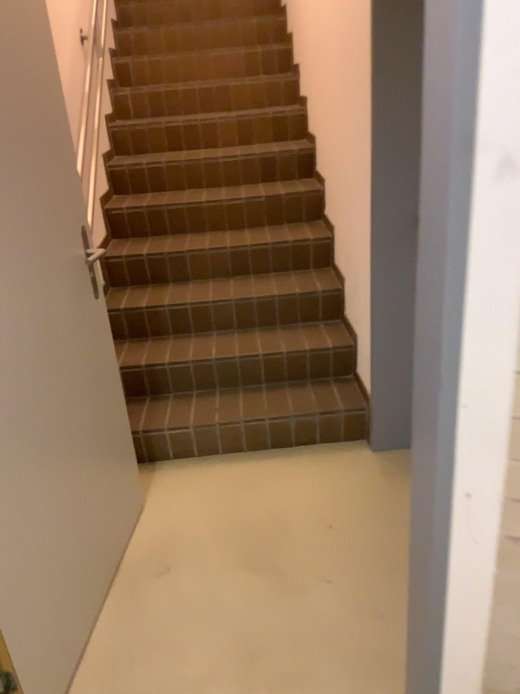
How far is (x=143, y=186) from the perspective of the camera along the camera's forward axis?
3.31 meters

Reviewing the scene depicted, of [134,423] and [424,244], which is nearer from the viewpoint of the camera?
[424,244]

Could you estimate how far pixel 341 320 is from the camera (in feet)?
9.30

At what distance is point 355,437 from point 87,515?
4.00 ft

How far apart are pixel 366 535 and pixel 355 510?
135 millimetres

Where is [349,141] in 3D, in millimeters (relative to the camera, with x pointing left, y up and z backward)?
(-344, 789, -2265)

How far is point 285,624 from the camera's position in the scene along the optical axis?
171 centimetres

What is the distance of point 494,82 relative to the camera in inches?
27.6

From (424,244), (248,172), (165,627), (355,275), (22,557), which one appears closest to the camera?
(424,244)

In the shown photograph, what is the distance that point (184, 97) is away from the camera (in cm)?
367

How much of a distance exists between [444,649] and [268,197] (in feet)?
8.30

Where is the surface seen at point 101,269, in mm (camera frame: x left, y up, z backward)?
(801, 387, -2977)

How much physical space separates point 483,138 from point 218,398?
1963 millimetres

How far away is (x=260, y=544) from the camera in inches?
79.4

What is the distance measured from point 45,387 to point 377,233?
135cm

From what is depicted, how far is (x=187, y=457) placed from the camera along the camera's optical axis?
97.4 inches

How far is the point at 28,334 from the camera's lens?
54.9 inches

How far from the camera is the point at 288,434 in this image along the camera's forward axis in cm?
247

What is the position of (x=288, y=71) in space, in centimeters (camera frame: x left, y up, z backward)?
(-19, 182, -389)

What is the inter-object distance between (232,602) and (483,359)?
4.19ft

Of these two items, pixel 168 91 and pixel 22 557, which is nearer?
pixel 22 557

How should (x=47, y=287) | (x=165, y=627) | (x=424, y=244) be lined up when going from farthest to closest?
1. (x=165, y=627)
2. (x=47, y=287)
3. (x=424, y=244)
